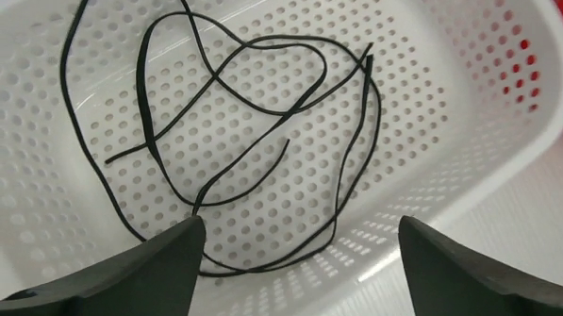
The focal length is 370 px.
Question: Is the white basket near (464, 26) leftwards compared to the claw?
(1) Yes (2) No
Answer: 2

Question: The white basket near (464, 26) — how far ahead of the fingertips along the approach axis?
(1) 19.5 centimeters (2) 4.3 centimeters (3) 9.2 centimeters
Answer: 1

